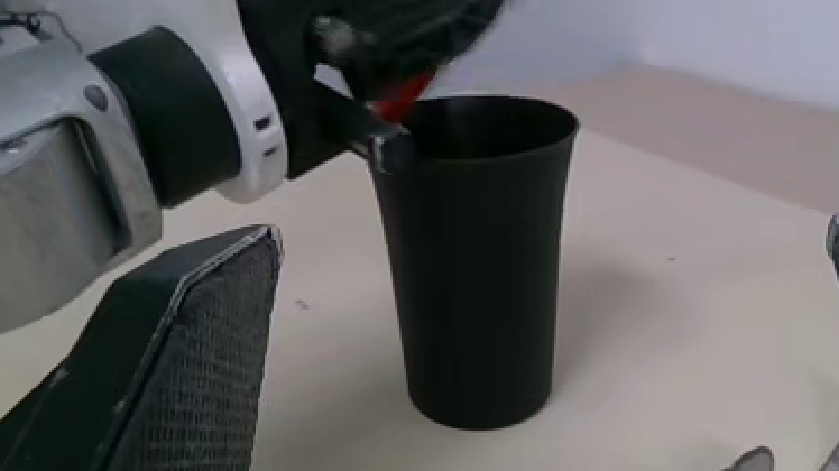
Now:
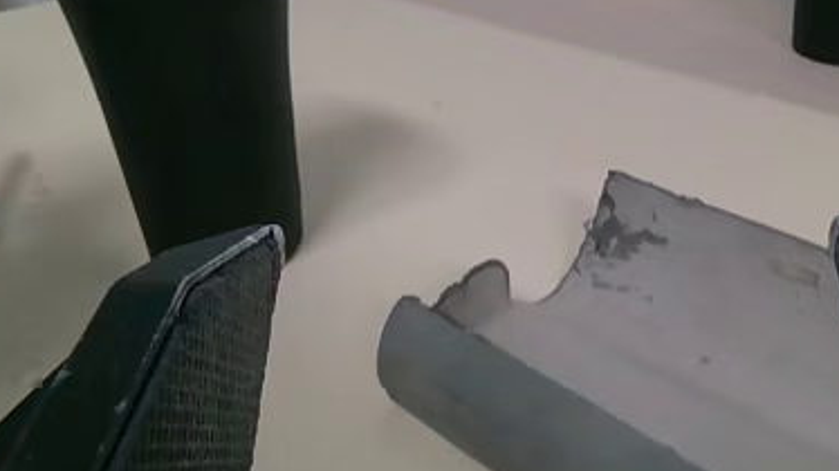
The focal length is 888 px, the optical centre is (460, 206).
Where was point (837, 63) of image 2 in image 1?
out of view
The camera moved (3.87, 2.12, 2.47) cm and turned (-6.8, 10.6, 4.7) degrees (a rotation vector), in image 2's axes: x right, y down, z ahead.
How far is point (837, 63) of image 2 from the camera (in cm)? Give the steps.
In image 1: out of view, so can't triangulate
Depth by eye ≈ 54.1 cm
